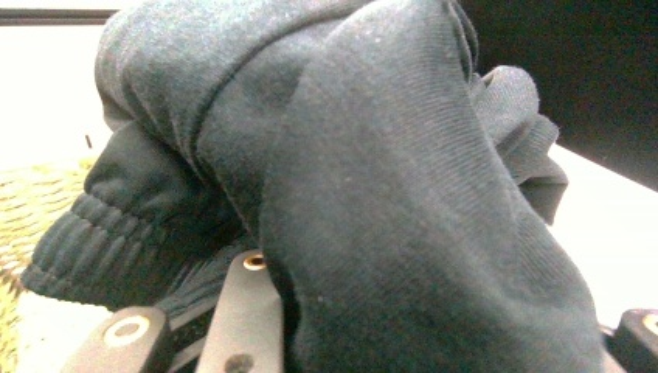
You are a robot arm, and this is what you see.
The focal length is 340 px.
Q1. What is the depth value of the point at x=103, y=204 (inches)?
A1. 4.7

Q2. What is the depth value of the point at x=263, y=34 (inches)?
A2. 3.0

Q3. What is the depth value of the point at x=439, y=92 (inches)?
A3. 2.6

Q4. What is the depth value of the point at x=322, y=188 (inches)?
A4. 2.5

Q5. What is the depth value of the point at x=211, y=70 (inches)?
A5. 3.1

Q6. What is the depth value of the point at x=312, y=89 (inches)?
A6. 2.6

